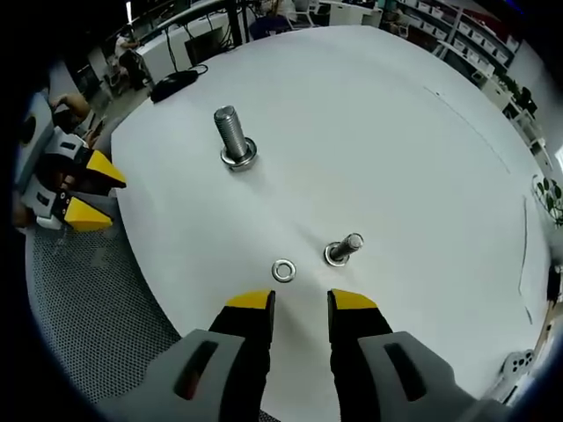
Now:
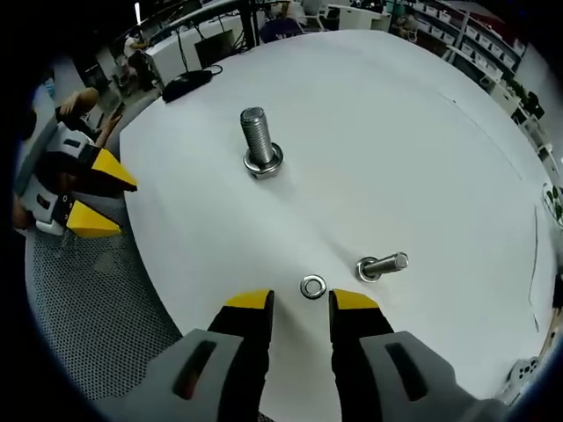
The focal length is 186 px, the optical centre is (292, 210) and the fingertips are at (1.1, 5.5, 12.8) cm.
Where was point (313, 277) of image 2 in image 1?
[283, 261]
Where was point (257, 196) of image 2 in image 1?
[234, 189]
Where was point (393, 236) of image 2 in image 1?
[371, 225]
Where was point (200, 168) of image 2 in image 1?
[184, 164]
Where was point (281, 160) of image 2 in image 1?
[254, 153]
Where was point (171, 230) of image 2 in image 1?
[158, 224]
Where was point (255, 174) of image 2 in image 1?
[231, 167]
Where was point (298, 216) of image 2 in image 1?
[271, 206]
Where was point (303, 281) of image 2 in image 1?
[274, 265]
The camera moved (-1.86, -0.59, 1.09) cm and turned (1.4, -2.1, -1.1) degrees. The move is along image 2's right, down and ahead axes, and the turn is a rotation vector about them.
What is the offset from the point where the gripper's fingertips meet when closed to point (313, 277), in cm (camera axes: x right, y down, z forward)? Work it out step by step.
Same point in image 1: (283, 261)
Lens distortion: too large to triangulate
Depth by eye ≈ 13.6 cm
Right of the camera ≈ 1.6 cm
Down from the camera ≈ 5.2 cm
Offset = (right, down, depth) - fingertips = (1.6, 5.2, 13.6) - (1.1, 5.5, 12.8) = (0.5, -0.3, 0.8) cm
Between the fingers? maybe
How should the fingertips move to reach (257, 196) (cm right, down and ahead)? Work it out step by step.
Same point in image 1: (234, 189)
Lens distortion: too large to triangulate
Depth by eye ≈ 16.7 cm
Right of the camera = (x - centre x) × depth / focal length = (257 - 292) × 16.7 / 186 = -3.1 cm
Down from the camera = (y - centre y) × depth / focal length = (196 - 210) × 16.7 / 186 = -1.3 cm
Offset = (right, down, depth) - fingertips = (-3.1, -1.3, 16.7) - (1.1, 5.5, 12.8) = (-4.2, -6.8, 3.9) cm
Between the fingers? no
